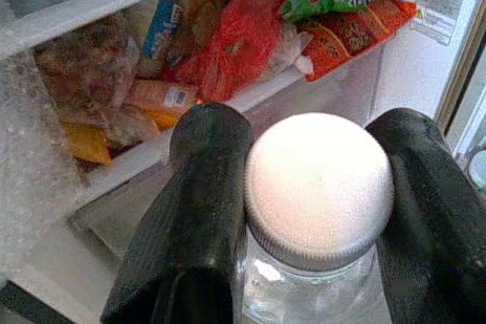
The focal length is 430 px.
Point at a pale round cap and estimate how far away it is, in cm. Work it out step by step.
Pixel: (319, 185)
Edge pixels: (319, 113), (319, 270)
Size in pixels = 270 − 113 = 157 px
True size ≈ 2.8 cm
Depth = focal length × true size / size in pixels = 430 × 2.8 / 157 = 7.7 cm
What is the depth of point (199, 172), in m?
0.074
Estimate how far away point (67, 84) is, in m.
0.421
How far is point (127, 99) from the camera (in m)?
0.521
